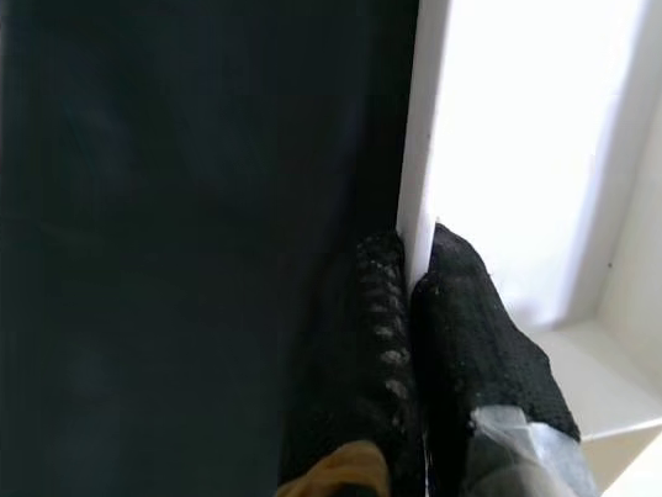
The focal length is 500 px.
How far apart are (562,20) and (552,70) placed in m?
0.013

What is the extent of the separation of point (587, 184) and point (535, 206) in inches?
0.75

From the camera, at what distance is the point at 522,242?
6.05 inches

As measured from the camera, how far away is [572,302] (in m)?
0.171

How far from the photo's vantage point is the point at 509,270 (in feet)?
0.512

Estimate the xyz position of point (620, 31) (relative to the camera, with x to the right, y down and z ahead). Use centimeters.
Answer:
(8.1, -6.0, 13.2)

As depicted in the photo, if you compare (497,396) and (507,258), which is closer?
(497,396)

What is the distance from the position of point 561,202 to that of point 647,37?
0.052m

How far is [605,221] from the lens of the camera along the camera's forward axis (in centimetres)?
15.9

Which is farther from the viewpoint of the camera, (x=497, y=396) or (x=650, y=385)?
(x=650, y=385)

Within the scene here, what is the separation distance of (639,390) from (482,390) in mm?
134

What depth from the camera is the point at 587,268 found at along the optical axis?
0.166m

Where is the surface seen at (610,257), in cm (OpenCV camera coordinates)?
(9.6, 0.3, 16.6)

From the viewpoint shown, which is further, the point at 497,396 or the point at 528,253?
the point at 528,253

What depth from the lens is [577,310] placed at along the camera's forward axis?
0.567 ft

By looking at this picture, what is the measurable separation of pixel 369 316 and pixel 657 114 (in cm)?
13.4

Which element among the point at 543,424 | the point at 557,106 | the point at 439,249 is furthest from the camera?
the point at 557,106

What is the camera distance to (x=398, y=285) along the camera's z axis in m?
0.071

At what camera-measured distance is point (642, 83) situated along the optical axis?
5.54 inches

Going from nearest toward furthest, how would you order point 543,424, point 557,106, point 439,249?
point 543,424 < point 439,249 < point 557,106

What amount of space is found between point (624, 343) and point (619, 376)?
12 millimetres

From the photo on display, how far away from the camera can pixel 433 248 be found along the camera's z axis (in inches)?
3.05

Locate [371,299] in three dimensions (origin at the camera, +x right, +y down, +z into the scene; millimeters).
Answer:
(5, 7, 67)
